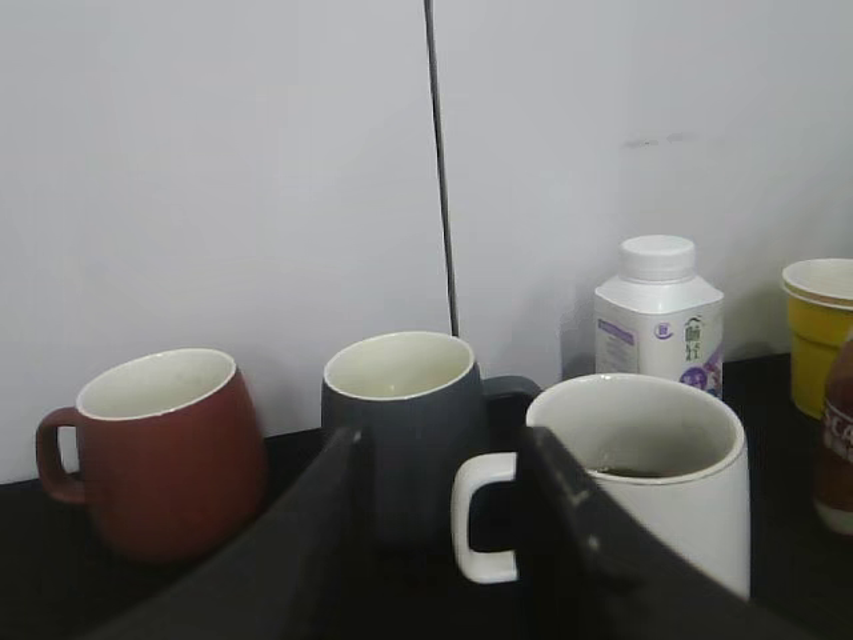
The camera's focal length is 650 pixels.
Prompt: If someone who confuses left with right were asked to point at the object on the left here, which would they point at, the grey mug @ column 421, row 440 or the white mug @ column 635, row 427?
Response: the white mug

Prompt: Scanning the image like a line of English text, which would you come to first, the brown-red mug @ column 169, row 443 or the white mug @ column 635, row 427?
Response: the brown-red mug

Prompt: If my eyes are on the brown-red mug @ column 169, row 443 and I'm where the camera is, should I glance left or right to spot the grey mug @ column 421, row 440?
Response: right

